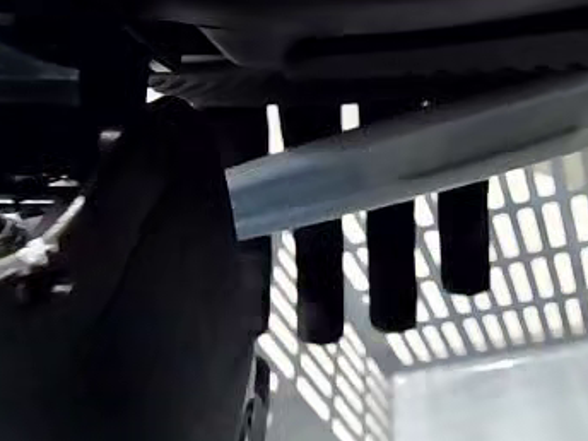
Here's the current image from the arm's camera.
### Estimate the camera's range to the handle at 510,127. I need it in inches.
Somewhere near 3.3in.

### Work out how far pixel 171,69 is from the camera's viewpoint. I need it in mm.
The camera is 73mm from pixel 171,69.

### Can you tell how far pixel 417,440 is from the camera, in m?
Looks like 0.360m.

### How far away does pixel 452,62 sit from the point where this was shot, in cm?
About 6.7cm from the camera.

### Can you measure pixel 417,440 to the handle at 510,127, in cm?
approx 32.2cm

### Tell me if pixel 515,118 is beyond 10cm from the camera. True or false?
false

